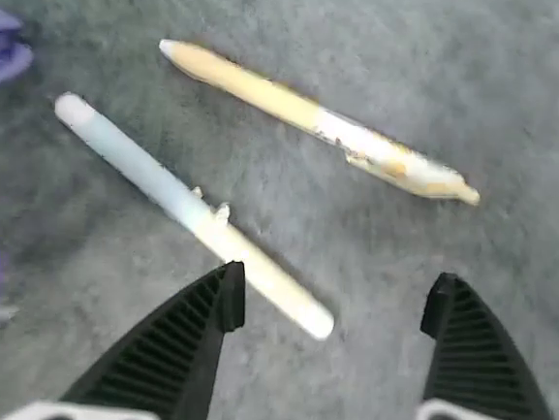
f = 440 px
**Question:** Could you figure out which of the point at (467,254) and the point at (155,371) is farther away? Answer in a sentence.
**Answer:** Of the point at (467,254) and the point at (155,371), the more remote from the camera is the point at (467,254).

**Question:** Is the camera more than 10 centimetres away from the yellow pen at (321,120)?
**Answer:** Yes.

**Question:** What's the length of the vector from the point at (467,254) to the point at (68,98)? Answer in a sentence.
**Answer:** Measured point to point, the point at (467,254) and the point at (68,98) are 18.5 centimetres apart.

**Question:** The white pen at (185,209) — depth? Answer in a sentence.
**Answer:** Judging by eye, the white pen at (185,209) is 18.5 centimetres from the camera.

**Question:** Estimate, in the real 3D scene, the distance from the yellow pen at (321,120) to the white pen at (185,209). Reply in plain English.
**Answer:** Straight-line distance, the yellow pen at (321,120) to the white pen at (185,209): 6.9 centimetres.

**Question:** Give the 3D distance separating the point at (77,331) and the point at (155,371). Answer in a sentence.
**Answer:** The direct distance between the point at (77,331) and the point at (155,371) works out to 11.8 centimetres.

**Question:** The point at (169,135) is how far from the camera? Answer in a sentence.
**Answer:** The estimated depth of the point at (169,135) from the camera is 18.7 centimetres.

